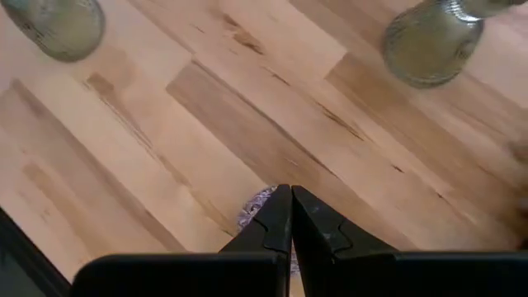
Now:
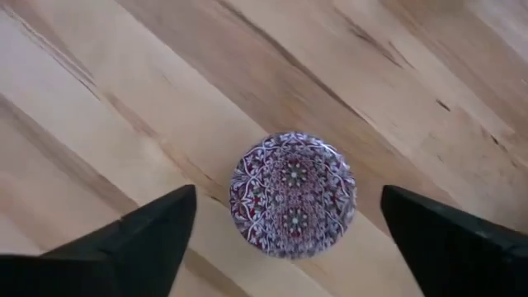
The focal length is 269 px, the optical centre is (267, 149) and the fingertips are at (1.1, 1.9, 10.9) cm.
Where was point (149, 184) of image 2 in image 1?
[183, 219]
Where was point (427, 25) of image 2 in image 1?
[382, 113]
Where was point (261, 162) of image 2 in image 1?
[259, 206]
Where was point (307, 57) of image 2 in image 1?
[296, 132]
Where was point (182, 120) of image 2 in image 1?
[208, 174]
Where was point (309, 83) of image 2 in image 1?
[298, 151]
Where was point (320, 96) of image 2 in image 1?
[306, 160]
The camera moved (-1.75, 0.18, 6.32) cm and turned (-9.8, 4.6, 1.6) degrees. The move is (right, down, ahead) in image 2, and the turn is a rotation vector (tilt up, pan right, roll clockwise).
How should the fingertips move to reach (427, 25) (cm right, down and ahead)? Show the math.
Match in image 1: (382, 113)
Lens distortion: small
Without the rotation = (382, 113) rotated by (9.8, -4.6, -1.6) degrees = (359, 63)
Shift in x = 359 - 427 = -68 px
Pixels from centre = 359 - 267 = 92 px
Depth = (focal length × move right - pixels from centre × move ahead) / shift = (269 × (-1.75) - 92 × 6.32) / (-68) = (-470.75 - 581.44) / (-68) = -1052.19 / (-68) = 15.5 cm
Right of the camera ≈ 9.4 cm
Down from the camera ≈ -7.2 cm
From the fingertips = (right, down, depth) - fingertips = (9.4, -7.2, 15.5) - (1.1, 1.9, 10.9) = (8.3, -9.1, 4.6) cm
Is that point where the fingertips would close? no
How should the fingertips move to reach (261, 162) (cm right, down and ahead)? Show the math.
Match in image 1: (259, 206)
Lens distortion: small
Without the rotation = (259, 206) rotated by (9.8, -4.6, -1.6) degrees = (239, 160)
Shift in x = 239 - 261 = -22 px
Pixels from centre = 239 - 267 = -28 px
Depth = (focal length × move right - pixels from centre × move ahead) / shift = (269 × (-1.75) - (-28) × 6.32) / (-22) = (-470.75 - (-176.96)) / (-22) = -293.79 / (-22) = 13.4 cm
Right of the camera = (x - centre x) × depth / focal length = (261 - 267) × 13.4 / 269 = -0.3 cm
Down from the camera = (y - centre y) × depth / focal length = (162 - 149) × 13.4 / 269 = 0.6 cm
From the fingertips = (right, down, depth) - fingertips = (-0.3, 0.6, 13.4) - (1.1, 1.9, 10.9) = (-1.4, -1.3, 2.5) cm
Is that point where the fingertips would close? no
